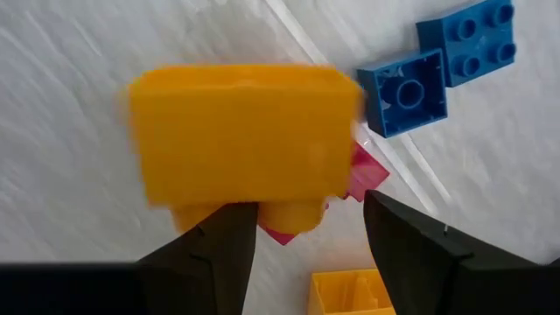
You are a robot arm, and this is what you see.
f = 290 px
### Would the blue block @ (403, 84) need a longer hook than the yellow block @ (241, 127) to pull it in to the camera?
Yes

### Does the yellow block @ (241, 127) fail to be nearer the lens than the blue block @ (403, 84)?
No

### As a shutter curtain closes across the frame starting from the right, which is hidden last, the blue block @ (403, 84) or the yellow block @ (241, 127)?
The yellow block

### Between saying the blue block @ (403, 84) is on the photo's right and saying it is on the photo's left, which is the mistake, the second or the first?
The second

